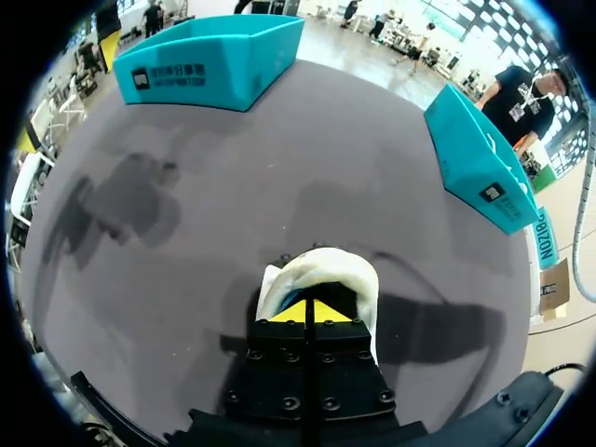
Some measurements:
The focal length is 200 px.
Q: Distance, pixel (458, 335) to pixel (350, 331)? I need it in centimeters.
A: 31.5 cm
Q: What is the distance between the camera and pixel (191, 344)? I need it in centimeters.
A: 15.4 cm
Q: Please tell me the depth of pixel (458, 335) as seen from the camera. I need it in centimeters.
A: 22.7 cm
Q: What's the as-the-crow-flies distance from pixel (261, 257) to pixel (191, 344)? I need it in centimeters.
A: 12.9 cm
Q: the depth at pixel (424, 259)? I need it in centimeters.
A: 25.7 cm
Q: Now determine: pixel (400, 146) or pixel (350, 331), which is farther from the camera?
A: pixel (400, 146)
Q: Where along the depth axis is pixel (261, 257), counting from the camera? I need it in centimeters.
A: 20.6 cm
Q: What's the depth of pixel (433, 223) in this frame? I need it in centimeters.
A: 28.8 cm
